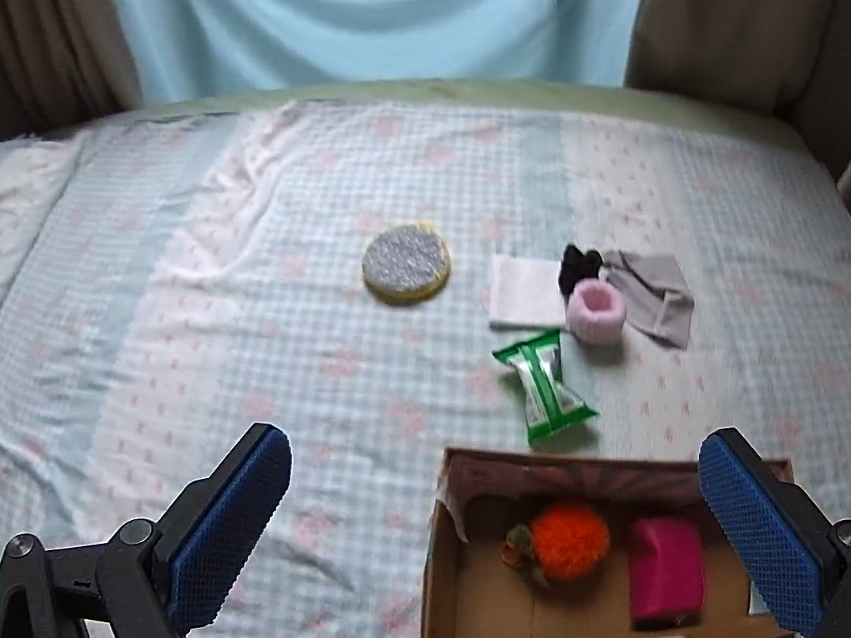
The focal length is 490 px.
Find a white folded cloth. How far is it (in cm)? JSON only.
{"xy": [524, 292], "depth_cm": 56.9}
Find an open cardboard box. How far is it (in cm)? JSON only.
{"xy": [449, 622], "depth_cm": 33.4}
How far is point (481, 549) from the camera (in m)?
0.397
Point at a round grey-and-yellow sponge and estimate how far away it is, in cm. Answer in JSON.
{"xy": [406, 264], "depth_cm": 58.0}
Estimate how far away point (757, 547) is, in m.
0.076
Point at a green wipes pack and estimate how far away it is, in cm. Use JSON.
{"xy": [545, 389], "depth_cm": 46.3}
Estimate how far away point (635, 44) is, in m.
0.834
